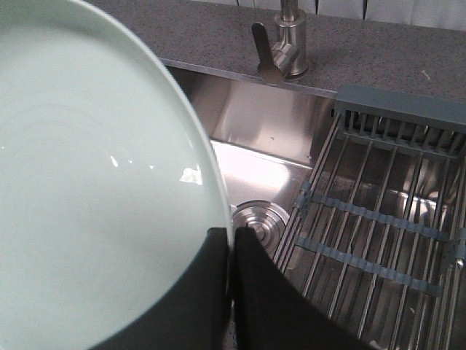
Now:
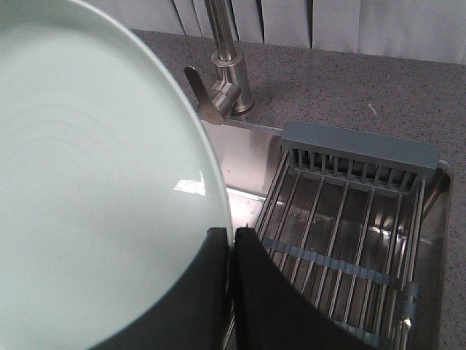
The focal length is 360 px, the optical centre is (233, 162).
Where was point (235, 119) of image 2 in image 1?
[289, 81]
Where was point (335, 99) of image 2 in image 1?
[388, 66]
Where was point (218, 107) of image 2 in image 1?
[278, 65]
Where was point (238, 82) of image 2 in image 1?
[297, 44]
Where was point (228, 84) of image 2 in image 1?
[288, 45]
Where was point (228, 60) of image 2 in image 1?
[290, 20]
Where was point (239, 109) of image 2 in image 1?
[294, 72]
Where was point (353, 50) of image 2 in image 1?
[406, 22]
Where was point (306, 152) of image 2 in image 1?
[357, 115]
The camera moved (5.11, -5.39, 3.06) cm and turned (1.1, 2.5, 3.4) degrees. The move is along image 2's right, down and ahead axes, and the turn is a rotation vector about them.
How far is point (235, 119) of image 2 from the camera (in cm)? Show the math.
Match in image 1: (289, 81)
Lens distortion: small
With the camera's turn undone = (289, 81) rotated by (-1.1, -2.5, -3.4) degrees = (268, 86)
Parallax in x = 268 − 235 = 33 px
Pixels from centre = 268 − 233 = 35 px
Depth = (focal length × move right − pixels from centre × move ahead) ÷ parallax = (360 × 5.11 − 35 × 3.06) ÷ 33 = (1839.6 − 107.1) ÷ 33 = 1732.5 ÷ 33 = 52.5 cm
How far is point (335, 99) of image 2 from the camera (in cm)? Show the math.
Match in image 1: (388, 66)
Lens distortion: small
With the camera's turn undone = (388, 66) rotated by (-1.1, -2.5, -3.4) degrees = (363, 67)
Parallax in y = 67 − 99 = -32 px
Pixels from centre = 67 − 162 = -95 px
Depth = (focal length × move down − pixels from centre × move ahead) ÷ parallax = (360 × (-5.39) − (-95) × 3.06) ÷ (-32) = (-1940.4 − (-290.7)) ÷ (-32) = -1649.7 ÷ (-32) = 51.6 cm
